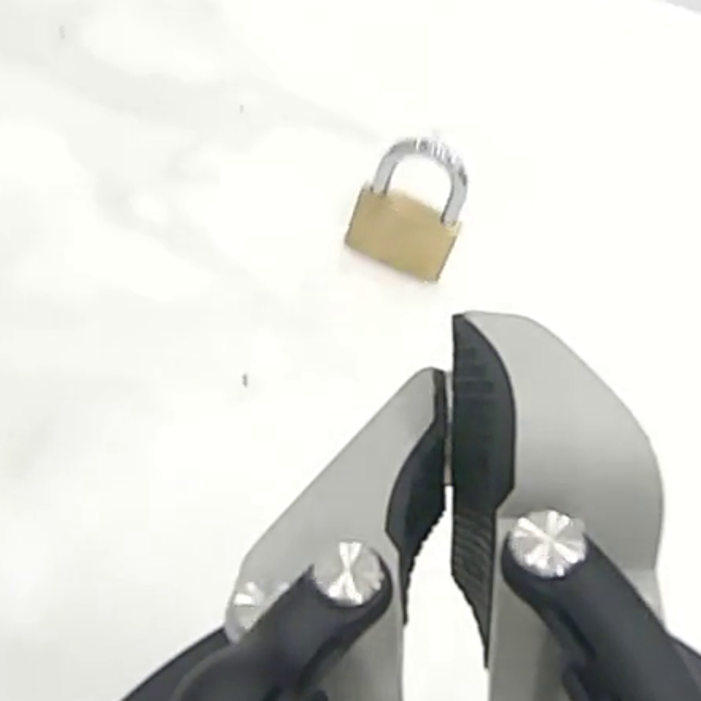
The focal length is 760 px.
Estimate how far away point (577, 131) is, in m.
0.448
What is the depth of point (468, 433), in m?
0.103
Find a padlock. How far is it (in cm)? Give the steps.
Location: (409, 218)
Edges: (366, 184), (459, 224)
Apparent size = sqrt((459 - 366)^2 + (224 - 184)^2) = 101 px
Actual size: about 4.1 cm
Distance = focal length * actual size / apparent size = 760 * 4.1 / 101 = 30.9 cm
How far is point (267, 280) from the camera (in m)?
0.310
